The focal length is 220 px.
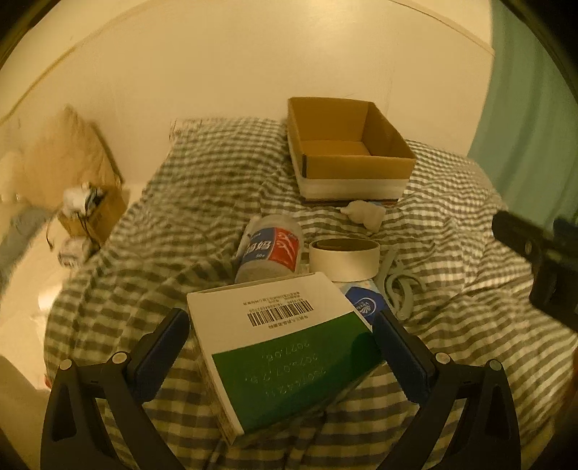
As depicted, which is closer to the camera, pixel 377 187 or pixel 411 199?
pixel 377 187

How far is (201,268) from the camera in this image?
0.672 ft

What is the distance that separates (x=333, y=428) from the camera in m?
0.113

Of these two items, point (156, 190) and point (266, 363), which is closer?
point (266, 363)

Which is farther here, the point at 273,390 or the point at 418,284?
the point at 418,284

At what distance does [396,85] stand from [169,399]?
2.236 ft

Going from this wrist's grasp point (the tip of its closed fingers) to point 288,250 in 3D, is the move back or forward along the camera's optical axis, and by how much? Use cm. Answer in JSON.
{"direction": "forward", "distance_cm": 8.1}

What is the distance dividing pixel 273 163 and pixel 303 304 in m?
0.341

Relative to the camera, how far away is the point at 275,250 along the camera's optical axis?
0.668 feet

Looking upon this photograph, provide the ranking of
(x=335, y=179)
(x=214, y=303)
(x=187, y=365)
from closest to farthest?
(x=214, y=303)
(x=187, y=365)
(x=335, y=179)

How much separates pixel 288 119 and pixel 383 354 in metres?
0.401

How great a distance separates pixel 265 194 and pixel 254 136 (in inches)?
5.96

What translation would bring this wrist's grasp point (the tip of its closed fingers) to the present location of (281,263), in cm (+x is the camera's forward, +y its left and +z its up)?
(6.7, -0.1, 2.1)

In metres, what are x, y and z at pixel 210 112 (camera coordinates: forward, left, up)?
(0.488, 0.185, 0.353)

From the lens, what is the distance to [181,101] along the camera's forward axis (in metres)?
0.458

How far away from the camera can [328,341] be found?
0.328 feet

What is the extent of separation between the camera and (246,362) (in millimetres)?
83

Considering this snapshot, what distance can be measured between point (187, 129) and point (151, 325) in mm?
495

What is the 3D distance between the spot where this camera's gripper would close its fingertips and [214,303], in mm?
42

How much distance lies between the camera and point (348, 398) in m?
0.127

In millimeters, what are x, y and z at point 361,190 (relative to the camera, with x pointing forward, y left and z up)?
(321, -124, 88)

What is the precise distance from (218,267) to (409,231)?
28.5 centimetres

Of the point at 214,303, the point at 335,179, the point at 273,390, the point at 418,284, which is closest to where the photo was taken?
the point at 273,390

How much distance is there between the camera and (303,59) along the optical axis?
0.376m

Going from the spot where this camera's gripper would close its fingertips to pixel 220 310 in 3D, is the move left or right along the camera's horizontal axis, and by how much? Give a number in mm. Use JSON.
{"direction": "left", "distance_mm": 29}

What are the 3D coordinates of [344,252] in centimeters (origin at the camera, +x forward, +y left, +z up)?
(20.0, -5.8, -0.4)

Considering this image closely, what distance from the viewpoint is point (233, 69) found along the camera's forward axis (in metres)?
0.401
